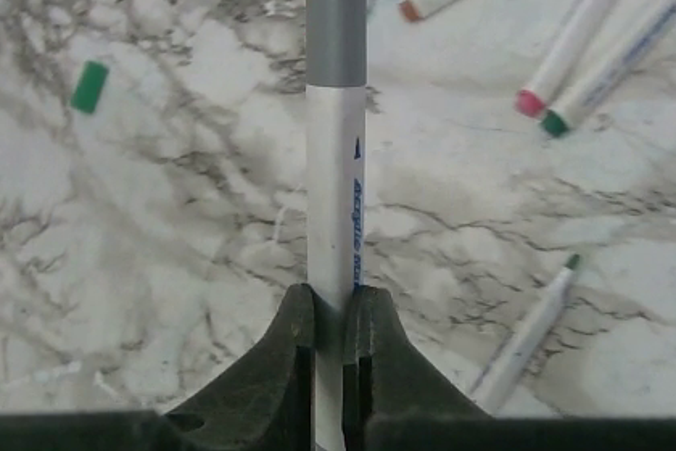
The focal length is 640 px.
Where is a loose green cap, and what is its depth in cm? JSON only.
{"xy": [89, 86], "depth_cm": 37.5}
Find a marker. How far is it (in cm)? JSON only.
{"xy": [332, 192], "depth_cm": 13.4}
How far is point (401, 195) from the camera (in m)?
0.296
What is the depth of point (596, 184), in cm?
26.4
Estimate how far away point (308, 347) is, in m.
0.103
